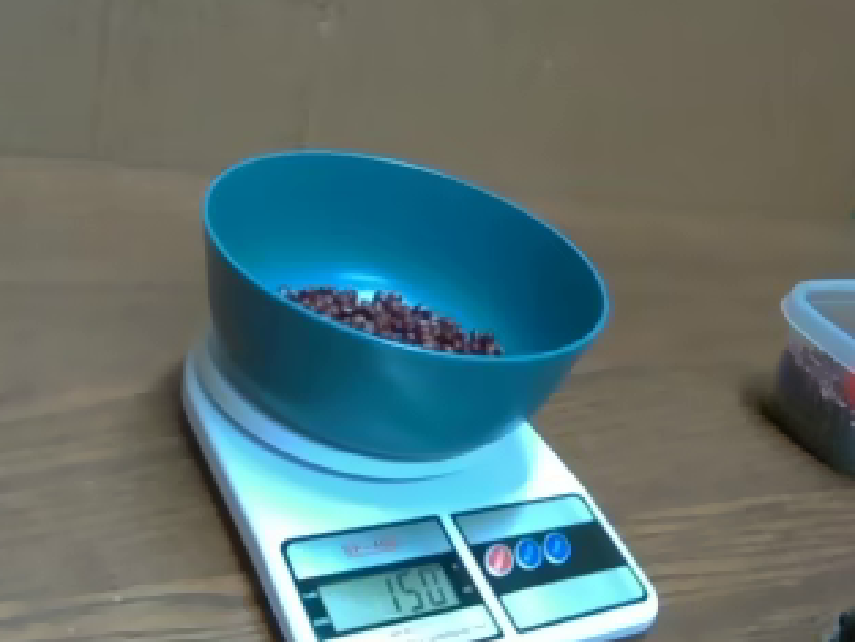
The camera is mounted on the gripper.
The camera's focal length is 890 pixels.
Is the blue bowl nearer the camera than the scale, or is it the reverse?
the scale
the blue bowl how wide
13.6cm
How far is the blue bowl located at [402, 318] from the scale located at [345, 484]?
10.9cm
